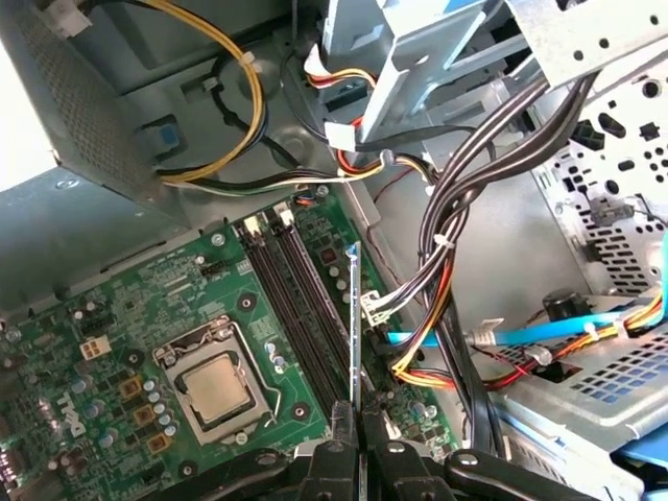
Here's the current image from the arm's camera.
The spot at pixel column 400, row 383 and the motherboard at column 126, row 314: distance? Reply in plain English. Around 17.3 centimetres, point to point.
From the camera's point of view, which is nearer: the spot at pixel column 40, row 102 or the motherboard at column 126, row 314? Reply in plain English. The spot at pixel column 40, row 102, I think.
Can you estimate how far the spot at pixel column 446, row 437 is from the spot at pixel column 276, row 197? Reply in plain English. Roughly 19.0 centimetres in a straight line.
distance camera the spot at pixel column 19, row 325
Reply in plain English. It's about 24.6 centimetres away.
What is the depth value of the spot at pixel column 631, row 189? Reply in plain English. It's about 24.0 centimetres away.
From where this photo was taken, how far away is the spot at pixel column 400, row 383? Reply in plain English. Estimated at 25.6 centimetres.
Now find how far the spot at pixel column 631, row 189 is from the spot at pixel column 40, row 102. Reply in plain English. Close to 28.9 centimetres.
